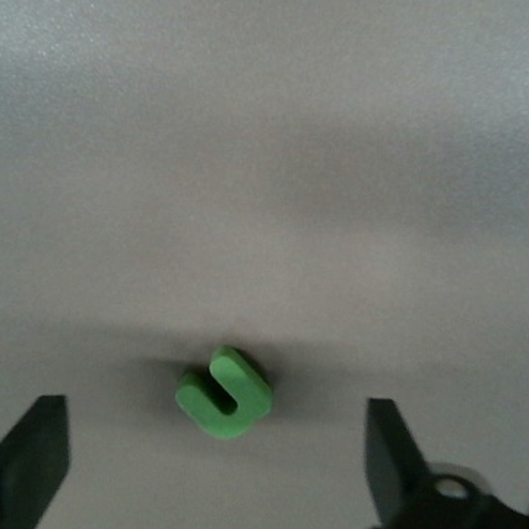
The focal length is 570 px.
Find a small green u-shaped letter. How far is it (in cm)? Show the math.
Pixel: (222, 415)
Edges: (194, 421), (254, 370)
Apparent size = sqrt((254 - 194)^2 + (421 - 370)^2) = 79 px
Actual size: about 2.5 cm
Depth = focal length * actual size / apparent size = 570 * 2.5 / 79 = 18.0 cm
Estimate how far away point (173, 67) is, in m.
0.16
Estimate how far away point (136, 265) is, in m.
0.17
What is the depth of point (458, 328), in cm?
17.3
